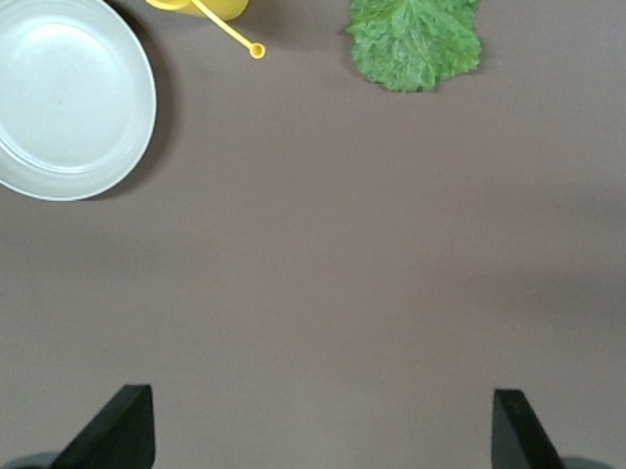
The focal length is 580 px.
- the point at (232, 456) depth estimate: 0.656 m
- line length the point at (27, 423) to the point at (530, 270): 0.562 m
- the point at (559, 153) range from camera: 0.503 m
- est. distance the point at (559, 153) to the point at (300, 367): 0.332 m
- d(the point at (23, 32), the point at (113, 445)): 0.507 m
